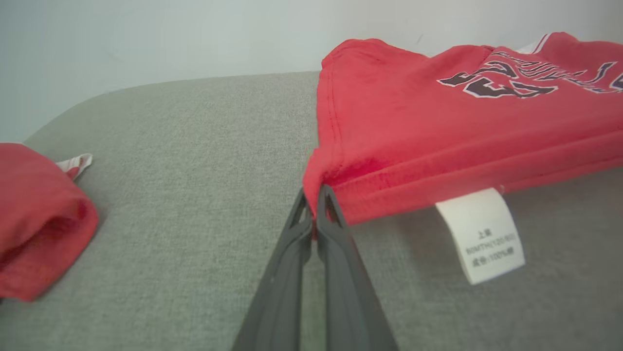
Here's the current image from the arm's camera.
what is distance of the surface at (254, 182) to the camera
162 mm
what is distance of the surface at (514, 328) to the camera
102 mm
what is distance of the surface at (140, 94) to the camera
300 mm
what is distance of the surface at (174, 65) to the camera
446 mm
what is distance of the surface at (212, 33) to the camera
418 mm
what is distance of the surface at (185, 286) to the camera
120 mm
